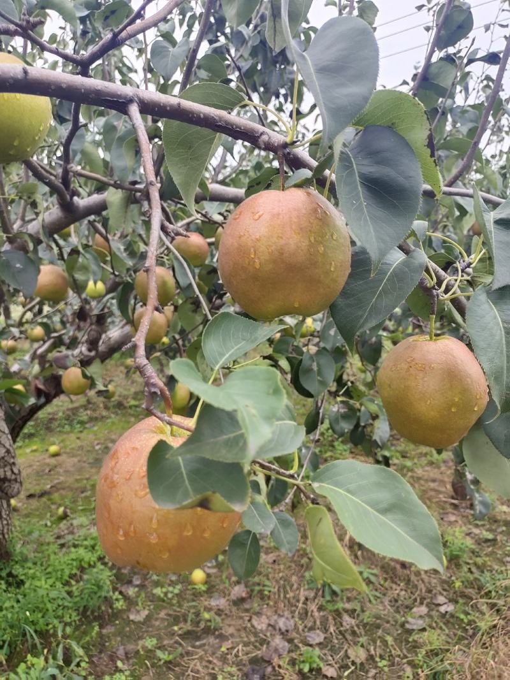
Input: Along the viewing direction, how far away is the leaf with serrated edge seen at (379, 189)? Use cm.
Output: roughly 44.6 cm
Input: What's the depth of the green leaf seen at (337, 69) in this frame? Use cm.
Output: roughly 40.7 cm
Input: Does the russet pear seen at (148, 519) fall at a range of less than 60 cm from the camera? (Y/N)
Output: Y
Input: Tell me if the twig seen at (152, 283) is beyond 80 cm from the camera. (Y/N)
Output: N
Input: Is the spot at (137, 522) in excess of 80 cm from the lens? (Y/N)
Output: N
